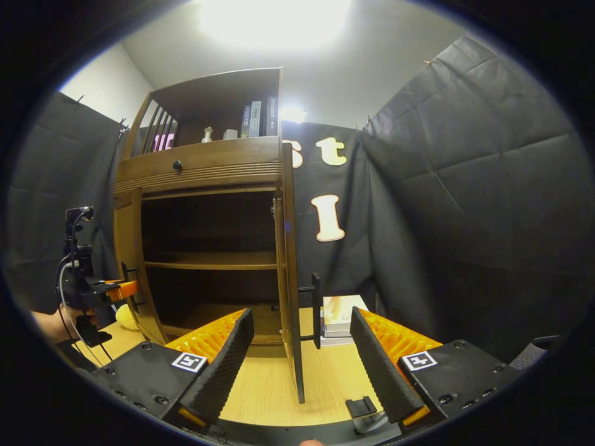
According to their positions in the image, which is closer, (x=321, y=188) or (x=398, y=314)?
(x=398, y=314)

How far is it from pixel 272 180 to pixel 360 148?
1204 mm

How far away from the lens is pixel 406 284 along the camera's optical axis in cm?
85.6

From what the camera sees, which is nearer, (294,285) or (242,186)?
(294,285)

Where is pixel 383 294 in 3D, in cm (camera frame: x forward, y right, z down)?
(104.4, 51.4, 48.6)

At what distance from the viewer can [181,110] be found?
2.342 feet

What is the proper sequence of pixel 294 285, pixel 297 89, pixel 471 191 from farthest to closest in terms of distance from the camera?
pixel 297 89 → pixel 471 191 → pixel 294 285

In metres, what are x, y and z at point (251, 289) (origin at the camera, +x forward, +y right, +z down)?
(0.892, -0.221, 0.363)

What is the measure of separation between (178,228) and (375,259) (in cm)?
113.0

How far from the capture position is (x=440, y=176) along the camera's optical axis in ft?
1.981

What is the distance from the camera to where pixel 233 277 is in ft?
2.909

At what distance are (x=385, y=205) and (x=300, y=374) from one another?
3.519 ft

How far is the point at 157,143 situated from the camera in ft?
2.270

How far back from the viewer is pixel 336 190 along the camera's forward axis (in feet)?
4.341

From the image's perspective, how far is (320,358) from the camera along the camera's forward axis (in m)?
0.518

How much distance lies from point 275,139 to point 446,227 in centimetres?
69.2

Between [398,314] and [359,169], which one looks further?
[359,169]

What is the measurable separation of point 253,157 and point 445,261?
0.792 meters

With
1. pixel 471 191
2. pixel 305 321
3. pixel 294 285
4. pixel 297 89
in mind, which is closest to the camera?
pixel 294 285

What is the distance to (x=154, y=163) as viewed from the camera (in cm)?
47.1

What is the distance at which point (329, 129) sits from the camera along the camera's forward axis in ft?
4.784

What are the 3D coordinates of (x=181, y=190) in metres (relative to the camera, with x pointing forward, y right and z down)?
(0.480, -0.321, -0.104)

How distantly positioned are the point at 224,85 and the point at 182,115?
1.113ft
